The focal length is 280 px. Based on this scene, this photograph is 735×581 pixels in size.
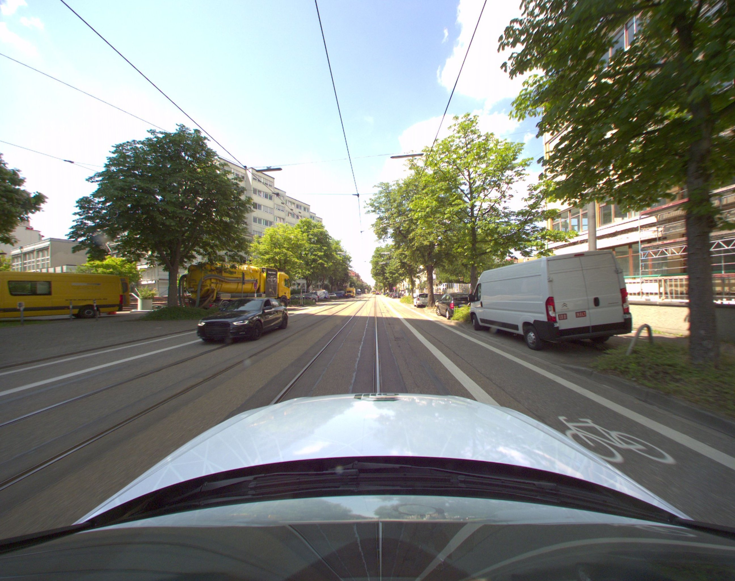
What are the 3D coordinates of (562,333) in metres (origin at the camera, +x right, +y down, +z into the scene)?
(4.58, 1.06, 6.64)

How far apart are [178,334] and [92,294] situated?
9777mm

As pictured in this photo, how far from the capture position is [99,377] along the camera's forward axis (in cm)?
521

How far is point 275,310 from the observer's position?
35.5 feet

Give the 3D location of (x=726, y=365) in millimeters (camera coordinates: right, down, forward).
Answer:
(5064, 1086, 3932)

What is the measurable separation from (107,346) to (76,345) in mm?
911

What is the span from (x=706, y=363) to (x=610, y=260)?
11.4 feet

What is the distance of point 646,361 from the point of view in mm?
4643

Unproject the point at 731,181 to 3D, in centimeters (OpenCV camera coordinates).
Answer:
(718, -213, 549)

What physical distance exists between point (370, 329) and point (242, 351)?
5167 millimetres

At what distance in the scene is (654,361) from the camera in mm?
4574

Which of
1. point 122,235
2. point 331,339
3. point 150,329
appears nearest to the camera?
point 331,339

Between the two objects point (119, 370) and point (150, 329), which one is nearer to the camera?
point (119, 370)

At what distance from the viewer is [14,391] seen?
4545 millimetres

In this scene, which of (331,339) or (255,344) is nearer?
(255,344)

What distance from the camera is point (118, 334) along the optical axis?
1069 centimetres

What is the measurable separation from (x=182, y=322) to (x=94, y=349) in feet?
21.6

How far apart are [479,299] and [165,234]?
16.2 metres

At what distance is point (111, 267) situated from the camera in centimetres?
2578

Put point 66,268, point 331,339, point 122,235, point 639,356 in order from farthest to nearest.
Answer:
point 66,268 → point 122,235 → point 331,339 → point 639,356

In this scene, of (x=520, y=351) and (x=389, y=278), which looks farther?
(x=389, y=278)

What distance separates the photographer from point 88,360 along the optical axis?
264 inches

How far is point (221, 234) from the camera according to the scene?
60.3ft
